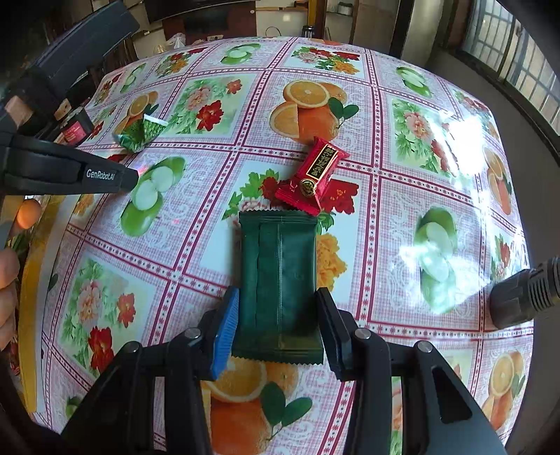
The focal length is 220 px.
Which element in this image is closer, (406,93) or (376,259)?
(376,259)

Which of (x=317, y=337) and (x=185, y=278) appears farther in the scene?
(x=185, y=278)

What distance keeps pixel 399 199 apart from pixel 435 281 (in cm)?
6.9

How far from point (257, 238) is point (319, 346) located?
0.231 feet

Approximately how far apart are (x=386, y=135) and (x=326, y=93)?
7.3 cm

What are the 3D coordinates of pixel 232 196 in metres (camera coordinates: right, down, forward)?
(-0.033, -0.029, 0.156)

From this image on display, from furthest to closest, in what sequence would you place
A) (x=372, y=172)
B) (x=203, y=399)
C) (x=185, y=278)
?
1. (x=372, y=172)
2. (x=185, y=278)
3. (x=203, y=399)

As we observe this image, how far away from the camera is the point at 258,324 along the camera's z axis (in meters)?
0.108

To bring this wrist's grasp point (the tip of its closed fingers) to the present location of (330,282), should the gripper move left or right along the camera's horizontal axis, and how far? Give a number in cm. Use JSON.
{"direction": "right", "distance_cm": 3.2}

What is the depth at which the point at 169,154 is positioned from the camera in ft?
0.589

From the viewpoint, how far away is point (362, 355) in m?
0.064

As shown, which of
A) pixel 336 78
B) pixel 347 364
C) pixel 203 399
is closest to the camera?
pixel 347 364

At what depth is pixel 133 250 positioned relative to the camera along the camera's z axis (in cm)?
13.6

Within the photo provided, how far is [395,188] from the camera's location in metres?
0.151

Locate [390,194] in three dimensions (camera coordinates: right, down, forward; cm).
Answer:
(8.8, -3.3, 15.0)

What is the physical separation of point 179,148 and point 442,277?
0.256m

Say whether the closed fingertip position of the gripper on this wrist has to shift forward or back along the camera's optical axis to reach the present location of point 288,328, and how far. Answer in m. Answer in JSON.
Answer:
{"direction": "back", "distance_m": 0.023}

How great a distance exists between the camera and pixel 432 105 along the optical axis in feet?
0.553

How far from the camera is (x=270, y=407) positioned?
0.095 m

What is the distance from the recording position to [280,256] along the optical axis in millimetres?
122

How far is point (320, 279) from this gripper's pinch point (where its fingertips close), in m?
0.027

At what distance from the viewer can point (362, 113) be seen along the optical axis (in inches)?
6.62

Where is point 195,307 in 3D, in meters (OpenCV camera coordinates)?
(-0.050, 0.043, 0.120)

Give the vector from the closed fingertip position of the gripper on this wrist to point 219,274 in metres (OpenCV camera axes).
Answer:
(-0.037, -0.013, 0.000)

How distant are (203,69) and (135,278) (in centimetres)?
27.1

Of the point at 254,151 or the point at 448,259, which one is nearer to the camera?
the point at 448,259

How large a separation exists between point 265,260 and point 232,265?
0.080 feet
